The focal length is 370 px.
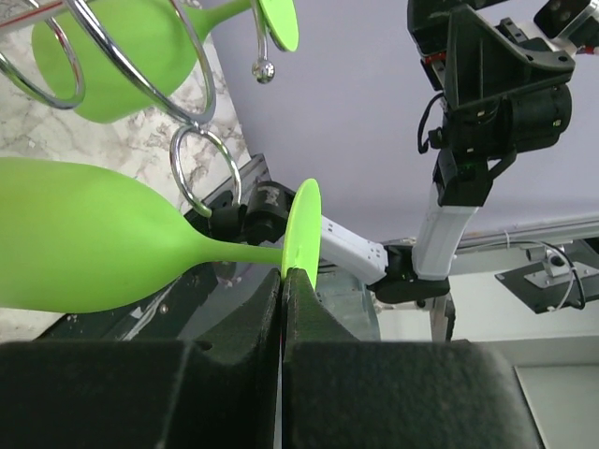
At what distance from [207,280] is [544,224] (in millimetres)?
710

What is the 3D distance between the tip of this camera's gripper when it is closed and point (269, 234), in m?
0.397

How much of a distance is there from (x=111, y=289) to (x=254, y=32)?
0.718 meters

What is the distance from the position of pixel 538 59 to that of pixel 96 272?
0.351 metres

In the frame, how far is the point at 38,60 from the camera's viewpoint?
0.243m

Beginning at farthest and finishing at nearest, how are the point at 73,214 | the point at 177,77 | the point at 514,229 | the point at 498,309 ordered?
the point at 498,309, the point at 514,229, the point at 177,77, the point at 73,214

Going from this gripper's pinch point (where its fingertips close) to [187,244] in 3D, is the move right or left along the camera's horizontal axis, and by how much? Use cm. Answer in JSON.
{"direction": "left", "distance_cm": 5.1}

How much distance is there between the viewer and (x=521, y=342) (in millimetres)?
2662

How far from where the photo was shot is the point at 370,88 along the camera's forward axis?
75.2 centimetres

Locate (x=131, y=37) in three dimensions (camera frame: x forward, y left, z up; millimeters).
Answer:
(233, 110, 123)

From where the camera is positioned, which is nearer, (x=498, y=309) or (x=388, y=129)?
(x=388, y=129)

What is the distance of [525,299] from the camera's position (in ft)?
2.412

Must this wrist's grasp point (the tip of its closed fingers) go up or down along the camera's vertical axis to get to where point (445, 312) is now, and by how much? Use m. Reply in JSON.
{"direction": "down", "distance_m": 0.156}

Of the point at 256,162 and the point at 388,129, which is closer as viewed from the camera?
the point at 388,129

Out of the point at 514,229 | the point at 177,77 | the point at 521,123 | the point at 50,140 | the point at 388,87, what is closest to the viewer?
the point at 177,77

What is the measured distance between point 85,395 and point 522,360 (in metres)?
3.330

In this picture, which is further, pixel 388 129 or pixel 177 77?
pixel 388 129

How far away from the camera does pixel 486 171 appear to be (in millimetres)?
439

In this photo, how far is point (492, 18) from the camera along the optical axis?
65.3 centimetres

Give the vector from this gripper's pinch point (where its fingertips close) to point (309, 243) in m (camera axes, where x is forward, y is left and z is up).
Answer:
(0.031, -0.010, 0.012)

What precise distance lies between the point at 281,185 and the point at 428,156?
1.260ft

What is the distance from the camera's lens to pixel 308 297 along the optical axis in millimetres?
106

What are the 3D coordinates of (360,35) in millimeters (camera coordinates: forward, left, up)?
(712, -113, 380)

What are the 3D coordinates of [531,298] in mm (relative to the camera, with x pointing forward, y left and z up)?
(723, -454, -138)

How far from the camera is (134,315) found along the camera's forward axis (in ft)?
1.390

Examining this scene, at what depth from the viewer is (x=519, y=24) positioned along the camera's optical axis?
1.180 feet

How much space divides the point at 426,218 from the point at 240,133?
17.31 inches
